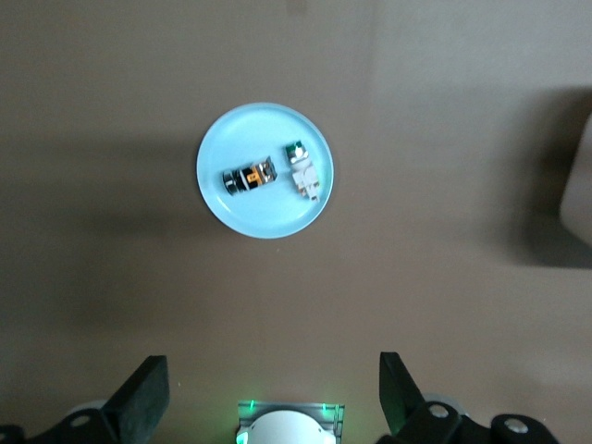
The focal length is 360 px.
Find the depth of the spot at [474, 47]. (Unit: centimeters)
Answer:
43.5 centimeters
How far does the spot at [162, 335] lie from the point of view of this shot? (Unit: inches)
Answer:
23.8 inches
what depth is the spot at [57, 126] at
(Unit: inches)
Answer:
18.9 inches
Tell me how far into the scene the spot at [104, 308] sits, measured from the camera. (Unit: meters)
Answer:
0.587 meters
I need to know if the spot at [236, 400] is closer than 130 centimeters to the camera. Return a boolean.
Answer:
true
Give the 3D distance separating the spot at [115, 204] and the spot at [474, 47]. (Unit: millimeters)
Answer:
525 millimeters
